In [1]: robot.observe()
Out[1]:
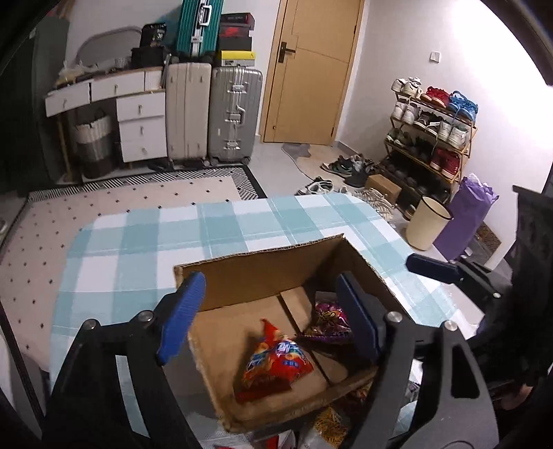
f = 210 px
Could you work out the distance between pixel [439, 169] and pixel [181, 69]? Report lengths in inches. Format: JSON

{"answer_in": 70.3}

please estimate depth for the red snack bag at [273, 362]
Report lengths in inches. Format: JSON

{"answer_in": 6.1}

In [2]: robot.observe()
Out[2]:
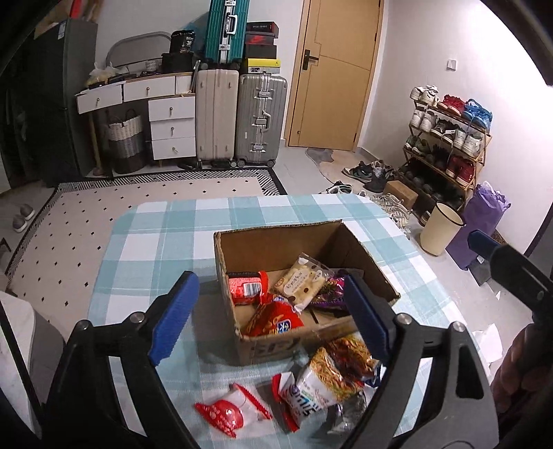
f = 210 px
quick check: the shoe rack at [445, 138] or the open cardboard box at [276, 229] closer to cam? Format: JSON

{"answer": "open cardboard box"}

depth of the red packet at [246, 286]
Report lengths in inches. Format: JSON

{"answer_in": 11.3}

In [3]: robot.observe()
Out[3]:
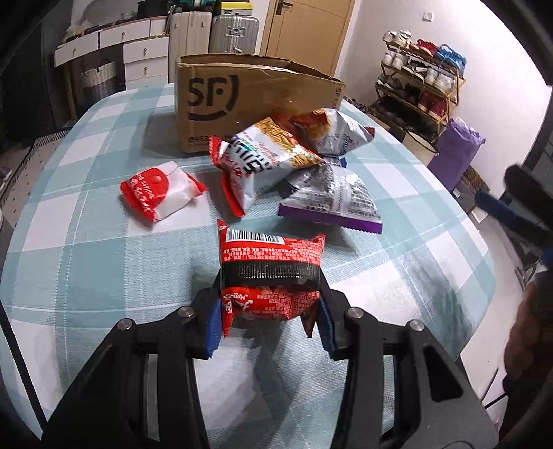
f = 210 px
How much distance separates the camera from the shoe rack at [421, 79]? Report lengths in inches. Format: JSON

{"answer_in": 37.2}

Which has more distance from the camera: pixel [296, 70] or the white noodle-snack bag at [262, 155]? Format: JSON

{"answer": "pixel [296, 70]"}

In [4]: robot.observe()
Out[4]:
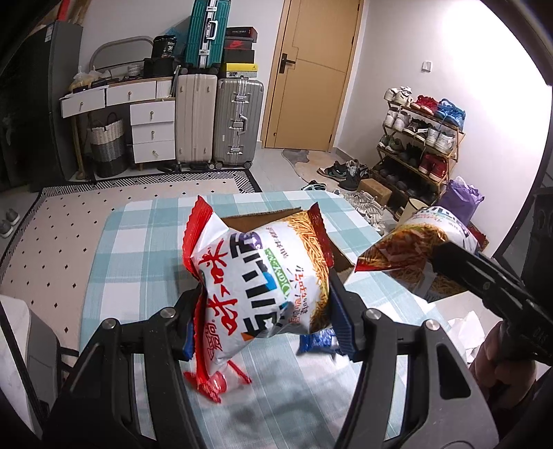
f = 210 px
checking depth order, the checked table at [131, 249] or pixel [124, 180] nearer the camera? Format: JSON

{"answer": "checked table at [131, 249]"}

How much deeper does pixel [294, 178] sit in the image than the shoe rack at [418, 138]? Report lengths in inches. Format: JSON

{"answer_in": 22.0}

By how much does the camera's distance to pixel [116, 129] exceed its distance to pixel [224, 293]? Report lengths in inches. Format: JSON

{"answer_in": 44.9}

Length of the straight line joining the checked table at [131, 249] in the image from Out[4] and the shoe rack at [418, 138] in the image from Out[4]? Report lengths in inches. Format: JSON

{"answer_in": 67.3}

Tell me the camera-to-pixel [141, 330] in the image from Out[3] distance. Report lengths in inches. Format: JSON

{"answer_in": 2.4}

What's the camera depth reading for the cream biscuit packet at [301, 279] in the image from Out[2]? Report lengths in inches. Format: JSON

{"answer_in": 11.9}

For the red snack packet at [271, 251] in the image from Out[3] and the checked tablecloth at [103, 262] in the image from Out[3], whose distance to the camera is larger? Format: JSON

{"answer": "checked tablecloth"}

